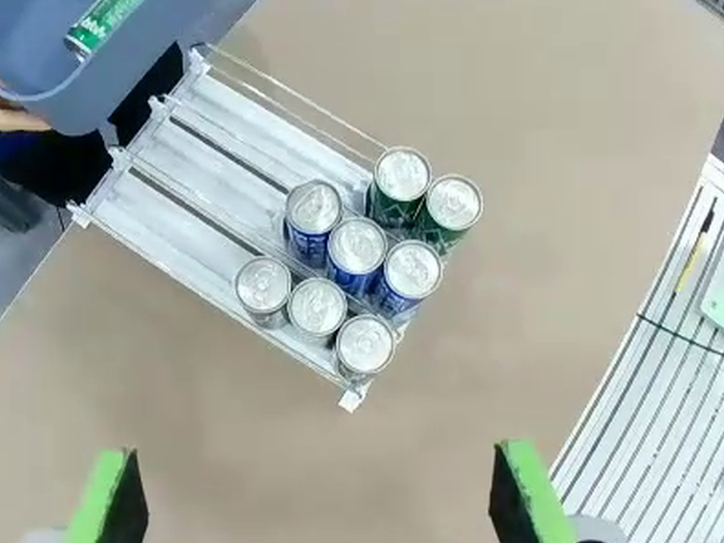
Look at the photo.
Can you tell how far point (489, 42) is from the camera? Don't use digits.
=> Seven hundred eighty-nine millimetres.
Next: depth of point (17, 223) minus depth of point (596, 79). Don't use digits.
=> Seven hundred fifty-one millimetres.
What is the distance between the camera and point (492, 112)? Don't use digits.
=> Seven hundred sixty-eight millimetres.
When you look at this photo, can you tell me which of the two, point (430, 203) or point (330, 432), is positioned farther away from the camera that took it?
=> Point (330, 432).
What's the z-distance of point (712, 136) from the camera? Don't use digits.
=> Seven hundred eighty-nine millimetres.
